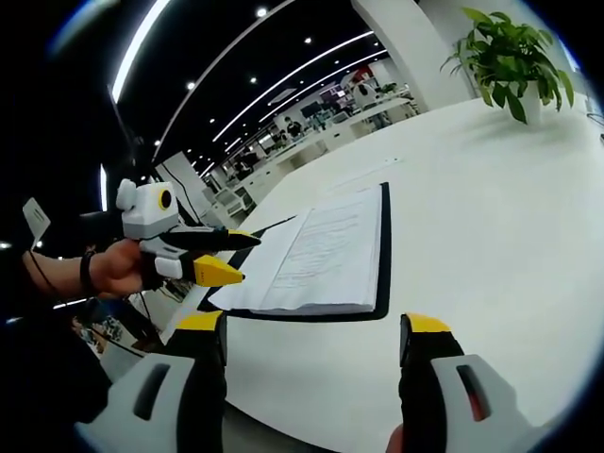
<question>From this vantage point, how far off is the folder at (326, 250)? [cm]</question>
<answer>32.7</answer>
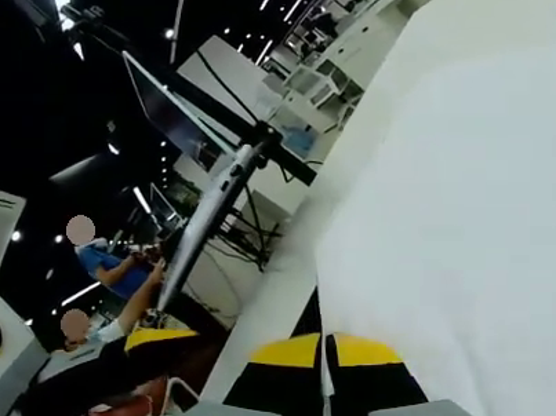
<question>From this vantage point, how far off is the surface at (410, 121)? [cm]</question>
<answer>32.2</answer>
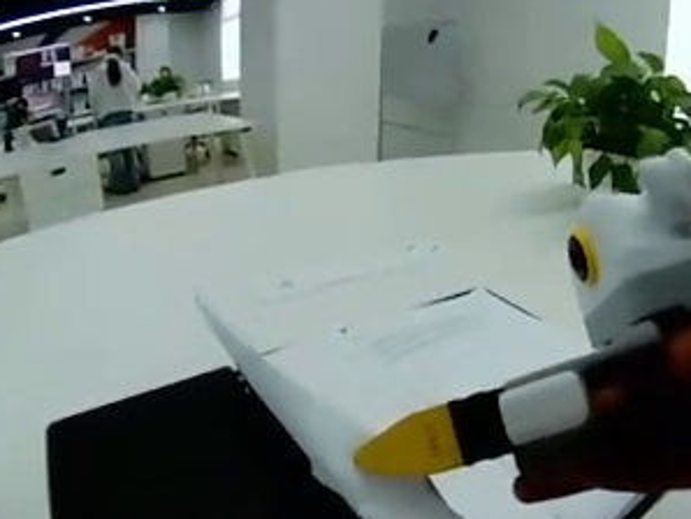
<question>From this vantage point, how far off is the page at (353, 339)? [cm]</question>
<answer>45.4</answer>
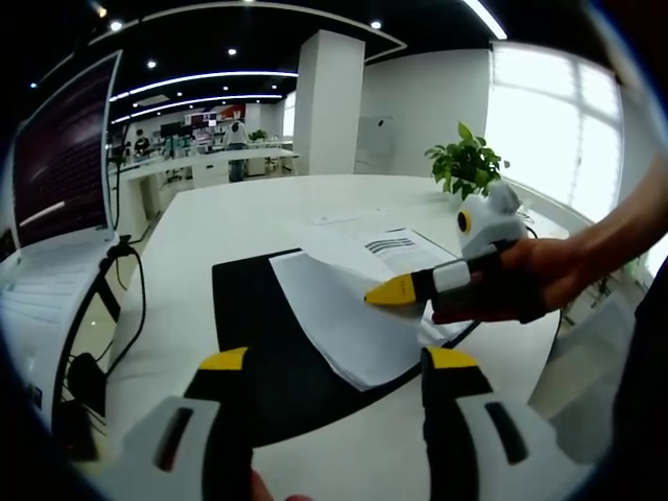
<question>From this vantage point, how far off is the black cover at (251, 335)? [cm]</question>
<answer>24.7</answer>
